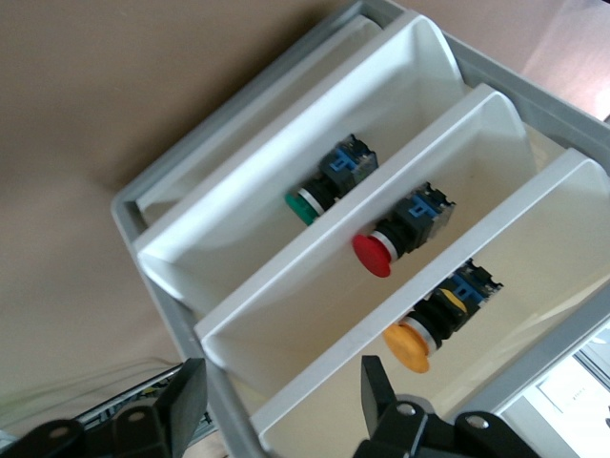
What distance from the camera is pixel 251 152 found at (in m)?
0.251

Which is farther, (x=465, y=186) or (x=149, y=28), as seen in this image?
(x=465, y=186)

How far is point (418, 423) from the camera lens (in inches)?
4.15

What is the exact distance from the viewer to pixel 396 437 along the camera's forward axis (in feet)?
0.313

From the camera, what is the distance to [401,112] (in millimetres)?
309

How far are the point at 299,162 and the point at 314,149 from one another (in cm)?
1.5

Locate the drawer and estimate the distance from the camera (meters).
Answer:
(534, 259), 0.341 meters

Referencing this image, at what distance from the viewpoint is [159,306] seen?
9.81 inches

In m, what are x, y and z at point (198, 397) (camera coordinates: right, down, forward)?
(-0.043, 0.065, 0.145)

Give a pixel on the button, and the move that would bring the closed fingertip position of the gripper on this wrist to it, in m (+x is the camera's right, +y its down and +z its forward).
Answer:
(410, 346), offset (0.071, 0.005, 0.055)

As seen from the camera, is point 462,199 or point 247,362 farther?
point 462,199

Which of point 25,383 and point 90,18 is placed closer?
point 90,18

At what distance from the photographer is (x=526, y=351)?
0.593 feet

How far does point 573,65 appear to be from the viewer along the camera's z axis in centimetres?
67.6

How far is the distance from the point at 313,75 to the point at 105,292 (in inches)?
12.33

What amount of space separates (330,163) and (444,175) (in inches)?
3.59

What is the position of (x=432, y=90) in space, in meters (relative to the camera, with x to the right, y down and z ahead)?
(0.096, -0.111, 0.285)

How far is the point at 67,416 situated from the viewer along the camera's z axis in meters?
0.549

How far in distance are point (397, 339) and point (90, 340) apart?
0.397 m
